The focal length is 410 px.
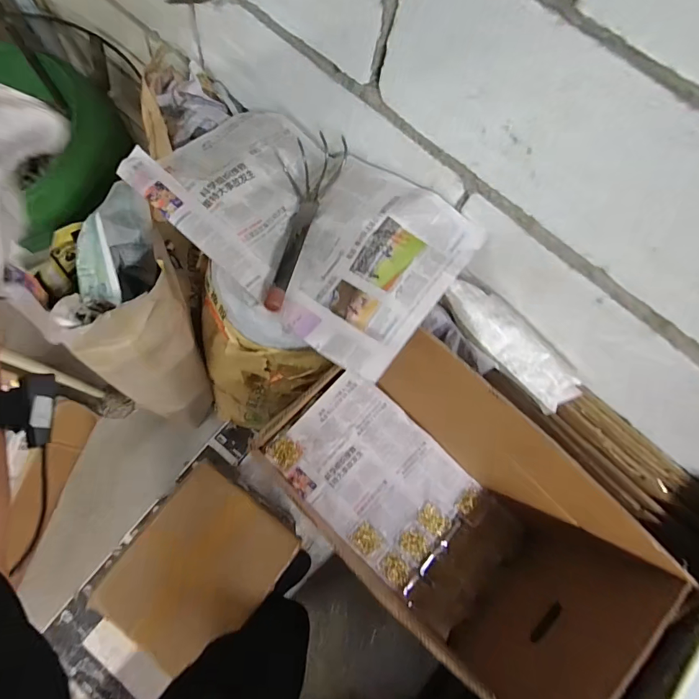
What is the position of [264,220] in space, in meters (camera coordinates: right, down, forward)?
(-0.148, -0.212, 0.675)

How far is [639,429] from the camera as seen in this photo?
77.4 cm

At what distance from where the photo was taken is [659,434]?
755mm

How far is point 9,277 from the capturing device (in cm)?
36.0

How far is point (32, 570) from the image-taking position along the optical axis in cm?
105.1

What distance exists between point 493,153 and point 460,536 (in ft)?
2.686

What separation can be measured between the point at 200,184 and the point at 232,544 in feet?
2.197

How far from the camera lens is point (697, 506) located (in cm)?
74.8

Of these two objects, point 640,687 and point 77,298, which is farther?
point 77,298

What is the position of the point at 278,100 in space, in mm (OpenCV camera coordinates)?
(-142, -465, 776)

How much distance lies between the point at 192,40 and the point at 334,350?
2.356 ft

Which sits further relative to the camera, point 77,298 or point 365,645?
point 365,645

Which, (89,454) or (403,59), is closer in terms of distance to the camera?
(403,59)

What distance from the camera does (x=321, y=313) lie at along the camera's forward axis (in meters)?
0.605

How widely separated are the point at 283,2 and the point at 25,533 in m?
1.173

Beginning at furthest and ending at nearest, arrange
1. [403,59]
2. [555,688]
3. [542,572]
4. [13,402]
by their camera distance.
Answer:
1. [542,572]
2. [555,688]
3. [403,59]
4. [13,402]

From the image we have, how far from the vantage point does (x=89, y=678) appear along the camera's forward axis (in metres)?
1.011

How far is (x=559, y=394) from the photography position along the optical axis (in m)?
0.739

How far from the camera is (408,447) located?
100.1 centimetres

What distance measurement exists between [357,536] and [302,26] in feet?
3.097

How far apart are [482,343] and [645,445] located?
333 millimetres

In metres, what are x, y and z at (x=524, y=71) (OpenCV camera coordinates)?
(0.178, -0.293, 0.475)

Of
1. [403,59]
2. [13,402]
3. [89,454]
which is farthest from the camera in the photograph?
[89,454]
